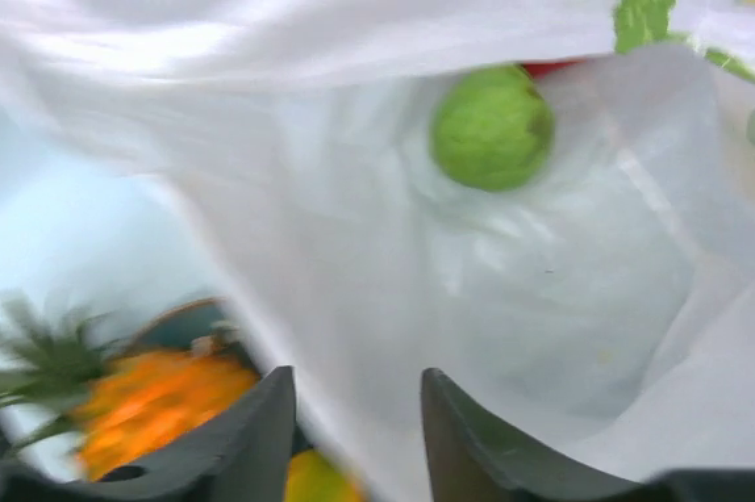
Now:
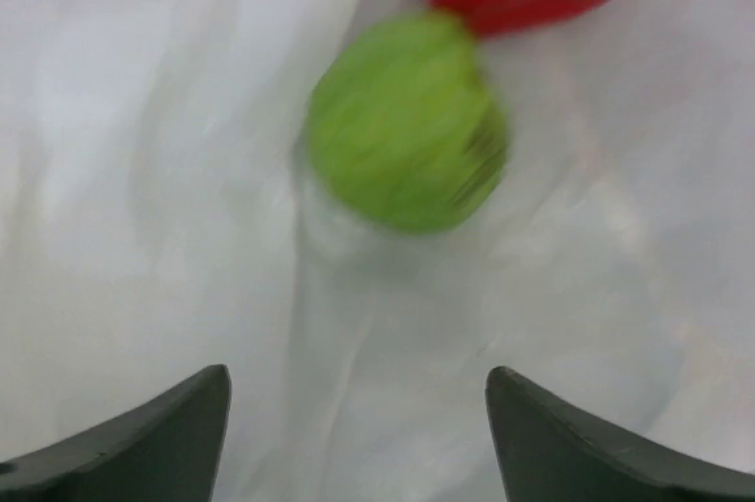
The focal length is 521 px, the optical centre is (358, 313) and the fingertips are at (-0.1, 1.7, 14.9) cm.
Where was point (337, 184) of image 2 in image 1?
[445, 164]
